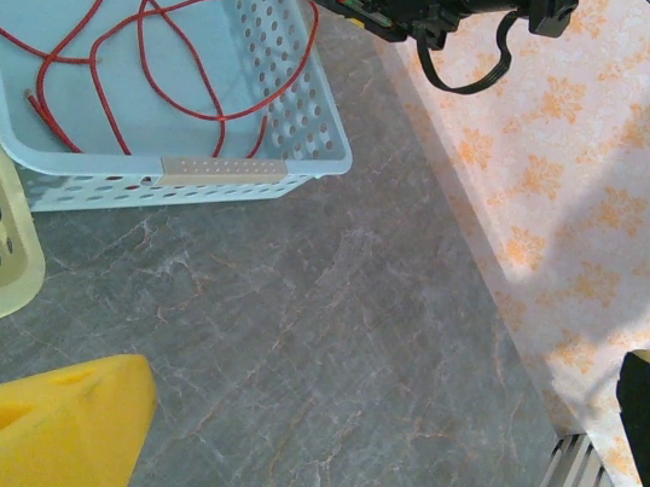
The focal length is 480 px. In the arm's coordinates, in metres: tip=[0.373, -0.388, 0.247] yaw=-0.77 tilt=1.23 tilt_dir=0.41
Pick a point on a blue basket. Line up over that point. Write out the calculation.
Blue basket: at (250, 41)
Going straight down, the gripper lands at: (43, 466)
Gap right in the picture ≈ 0.034 m
Gap up in the picture ≈ 0.317 m
Picture right, in the arm's axes = (cos(yaw), sin(yaw)) = (cos(-0.77), sin(-0.77)) = (0.718, -0.696)
Picture up, in the arm's axes = (-sin(yaw), cos(yaw)) = (0.696, 0.718)
Move = gap right × picture right + gap up × picture up = 0.034 × (0.718, -0.696) + 0.317 × (0.696, 0.718) = (0.245, 0.204) m
New position = tip + move = (0.373, -0.388) + (0.245, 0.204) = (0.618, -0.184) m
Distance to move = √(0.245² + 0.204²) = 0.319 m
Lined up before moving (within 0.02 m)? 0.319 ≥ 0.02, so no
